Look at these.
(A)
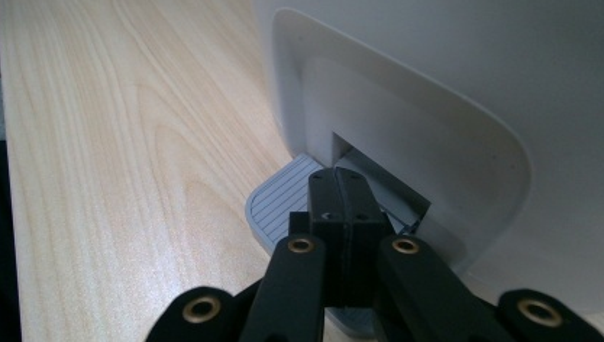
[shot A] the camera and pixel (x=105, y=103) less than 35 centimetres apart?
Yep.
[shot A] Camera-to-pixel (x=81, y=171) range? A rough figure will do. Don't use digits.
Fourteen centimetres.
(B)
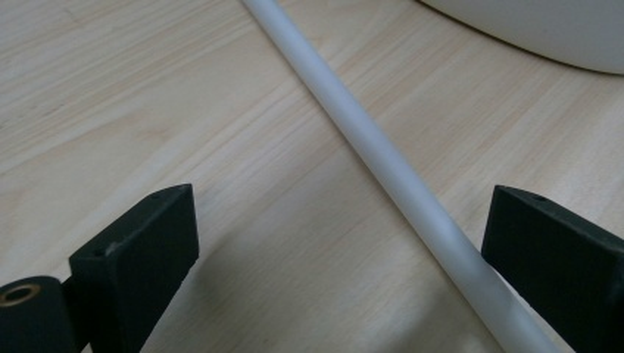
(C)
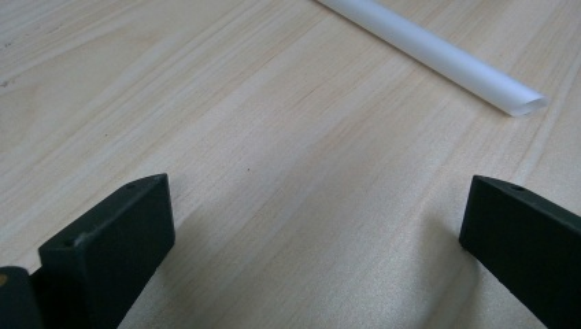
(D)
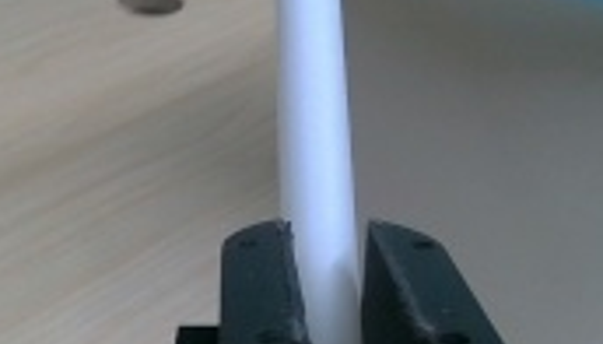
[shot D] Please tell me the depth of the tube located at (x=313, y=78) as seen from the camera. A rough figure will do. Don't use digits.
Fourteen centimetres.
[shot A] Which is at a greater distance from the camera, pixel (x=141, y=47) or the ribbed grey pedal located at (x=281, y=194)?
Pixel (x=141, y=47).
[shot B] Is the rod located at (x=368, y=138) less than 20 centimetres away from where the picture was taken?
Yep.
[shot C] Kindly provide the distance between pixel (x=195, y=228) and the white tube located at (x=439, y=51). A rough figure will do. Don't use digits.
Twelve centimetres.
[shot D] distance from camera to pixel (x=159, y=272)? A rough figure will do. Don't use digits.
Thirty-five centimetres.
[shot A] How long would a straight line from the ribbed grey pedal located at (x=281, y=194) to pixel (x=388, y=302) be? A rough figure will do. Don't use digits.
Six centimetres.
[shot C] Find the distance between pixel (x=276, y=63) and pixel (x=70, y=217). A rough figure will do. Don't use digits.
Ten centimetres.
